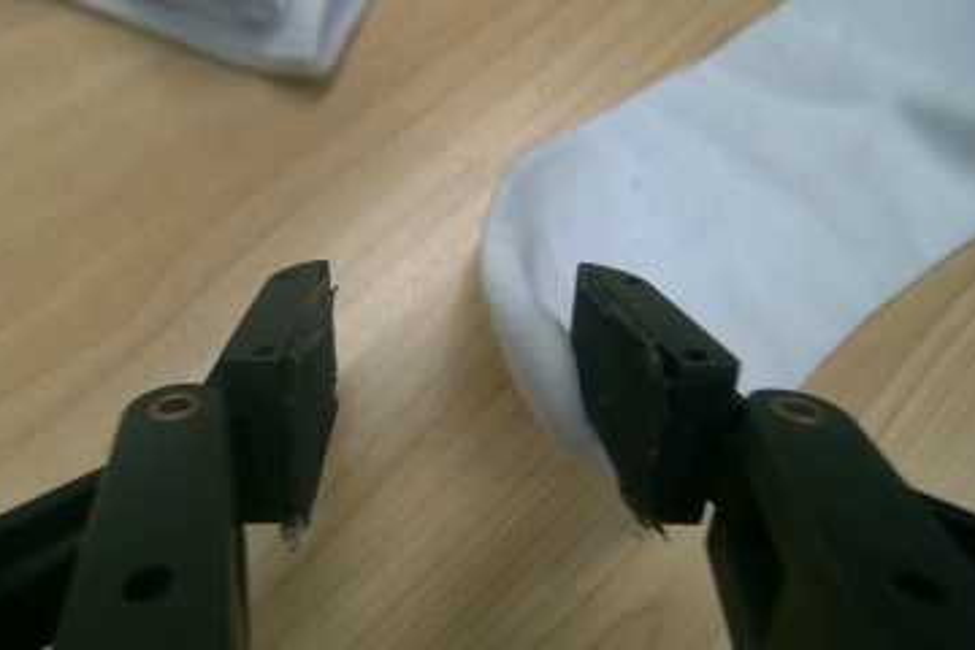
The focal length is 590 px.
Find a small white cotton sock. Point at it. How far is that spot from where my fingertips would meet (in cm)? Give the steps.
Where the fingertips would meet: pixel (440, 299), depth ~ 10.8 cm
Small white cotton sock: pixel (775, 185), depth ~ 15.4 cm
Ahead = object depth - fingertip depth = 15.4 - 10.8 = 4.6 cm
Right of the fingertips ~ 9.1 cm
Down from the fingertips ~ -3.2 cm
Distance = sqrt(ahead**2 + right**2 + down**2) = sqrt(4.6**2 + 9.1**2 + (-3.2)**2) = 10.7 cm
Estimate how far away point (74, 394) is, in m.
0.126
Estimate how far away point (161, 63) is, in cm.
15.4
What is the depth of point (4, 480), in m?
0.120
